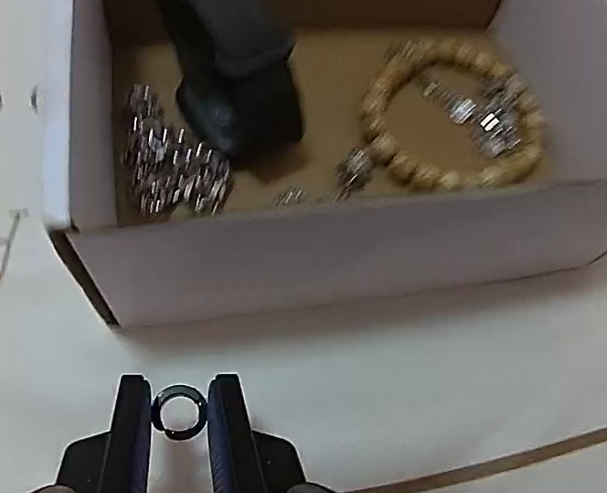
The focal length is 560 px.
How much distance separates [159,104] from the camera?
0.641 feet

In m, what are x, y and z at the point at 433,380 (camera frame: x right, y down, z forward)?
(0.043, 0.042, 0.174)

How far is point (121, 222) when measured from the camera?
0.569ft

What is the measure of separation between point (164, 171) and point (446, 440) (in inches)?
5.01

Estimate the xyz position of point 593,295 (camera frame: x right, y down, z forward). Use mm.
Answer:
(114, 18, 196)

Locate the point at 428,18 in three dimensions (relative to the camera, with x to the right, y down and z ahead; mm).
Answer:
(59, -98, 229)

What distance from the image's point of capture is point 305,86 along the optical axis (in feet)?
0.69

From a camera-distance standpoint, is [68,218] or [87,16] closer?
[68,218]

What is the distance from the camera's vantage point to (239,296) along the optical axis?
15.3 cm

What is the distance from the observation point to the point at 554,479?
0.549 ft

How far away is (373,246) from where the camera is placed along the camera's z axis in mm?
135

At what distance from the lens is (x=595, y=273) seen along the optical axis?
200 mm

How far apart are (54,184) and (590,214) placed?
13.9 cm

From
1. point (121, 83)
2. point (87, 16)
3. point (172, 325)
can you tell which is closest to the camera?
point (87, 16)

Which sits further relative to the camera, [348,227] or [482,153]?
[482,153]

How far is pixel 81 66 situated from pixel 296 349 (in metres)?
0.10

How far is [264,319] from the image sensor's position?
17.3cm

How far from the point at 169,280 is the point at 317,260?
0.119 feet

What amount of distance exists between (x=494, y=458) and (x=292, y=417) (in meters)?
0.07

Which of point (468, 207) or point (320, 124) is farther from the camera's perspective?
point (320, 124)

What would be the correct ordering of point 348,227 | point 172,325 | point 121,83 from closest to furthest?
point 348,227 → point 172,325 → point 121,83

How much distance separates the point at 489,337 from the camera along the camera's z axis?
0.18 m

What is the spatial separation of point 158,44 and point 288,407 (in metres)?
0.15
